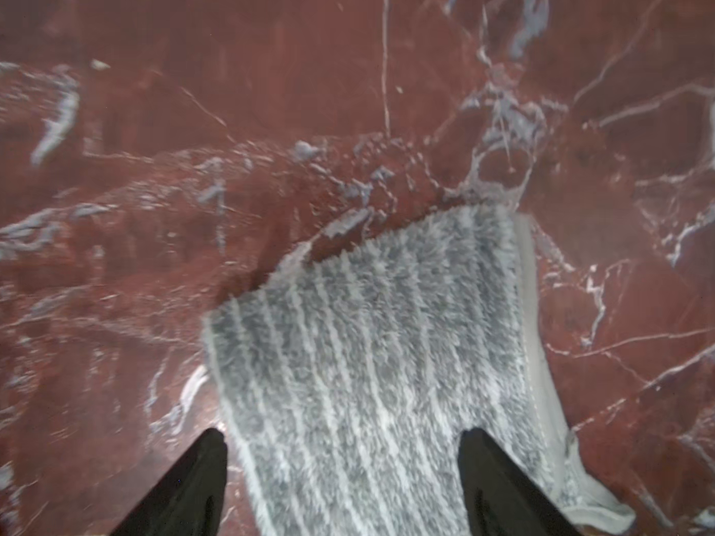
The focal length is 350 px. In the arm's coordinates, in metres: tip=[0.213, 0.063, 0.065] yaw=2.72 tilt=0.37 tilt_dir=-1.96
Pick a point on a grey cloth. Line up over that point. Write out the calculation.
Grey cloth: at (370, 361)
Where the gripper would land: (345, 376)
Error right in the image ~ 0.011 m
Error up in the image ~ 0.006 m
Image right, in the arm's axes = (cos(yaw), sin(yaw)) = (cos(2.72), sin(2.72)) = (-0.912, 0.409)
Image up, in the arm's axes = (-sin(yaw), cos(yaw)) = (-0.409, -0.912)
Move = error right * image right + error up * image up = 0.011 * (-0.912, 0.409) + 0.006 * (-0.409, -0.912) = (-0.012, -0.001) m
Target = tip + move = (0.213, 0.063) + (-0.012, -0.001) = (0.201, 0.062) m
Distance to move = sqrt((-0.012)**2 + (-0.001)**2) = 0.012 m
Lined up already (within 0.02 m)? 0.012 < 0.02, so yes
